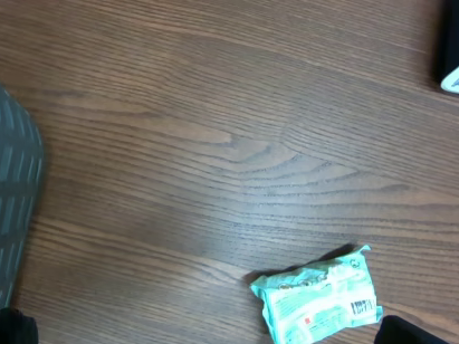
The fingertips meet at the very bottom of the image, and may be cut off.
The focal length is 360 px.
how far from the barcode are the gripper tips right now
about 298mm
how far from the teal packet are the gripper tips right now
about 266mm
